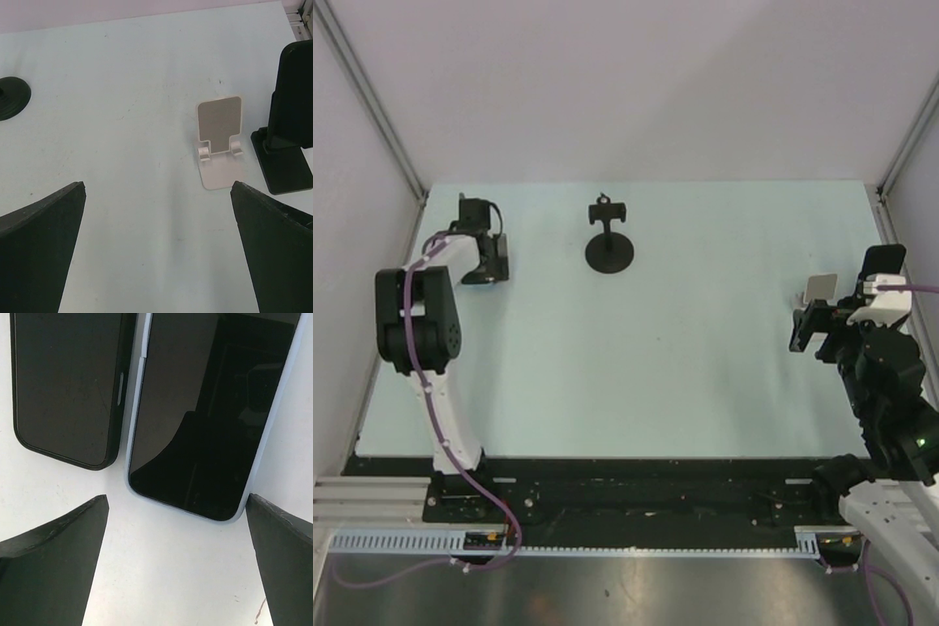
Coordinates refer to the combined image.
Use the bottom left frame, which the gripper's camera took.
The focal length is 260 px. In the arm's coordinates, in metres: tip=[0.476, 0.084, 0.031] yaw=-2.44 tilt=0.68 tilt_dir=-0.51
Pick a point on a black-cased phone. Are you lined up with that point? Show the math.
Black-cased phone: at (68, 385)
Spot straight below the gripper: (177, 501)
Gap right in the picture ≈ -0.063 m
Gap up in the picture ≈ 0.066 m
Picture right, in the arm's axes = (cos(yaw), sin(yaw)) = (cos(-2.44), sin(-2.44)) = (-0.764, -0.645)
Picture up, in the arm's axes = (-sin(yaw), cos(yaw)) = (0.645, -0.764)
Move = gap right · picture right + gap up · picture up = -0.063 · (-0.764, -0.645) + 0.066 · (0.645, -0.764) = (0.091, -0.010) m
New position = tip + move = (0.476, 0.084) + (0.091, -0.010) = (0.567, 0.074) m
Length of the move = √(0.091² + (-0.010)²) = 0.092 m
Lined up (within 0.02 m)? 0.092 ≥ 0.02, so no
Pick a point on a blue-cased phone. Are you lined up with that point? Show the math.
Blue-cased phone: at (211, 411)
Spot straight below the gripper: (177, 501)
Gap right in the picture ≈ 0.018 m
Gap up in the picture ≈ 0.051 m
Picture right, in the arm's axes = (cos(yaw), sin(yaw)) = (cos(-2.44), sin(-2.44)) = (-0.764, -0.645)
Picture up, in the arm's axes = (-sin(yaw), cos(yaw)) = (0.645, -0.764)
Move = gap right · picture right + gap up · picture up = 0.018 · (-0.764, -0.645) + 0.051 · (0.645, -0.764) = (0.019, -0.051) m
New position = tip + move = (0.476, 0.084) + (0.019, -0.051) = (0.495, 0.033) m
Length of the move = √(0.019² + (-0.051)²) = 0.054 m
Lined up (within 0.02 m)? 0.054 ≥ 0.02, so no
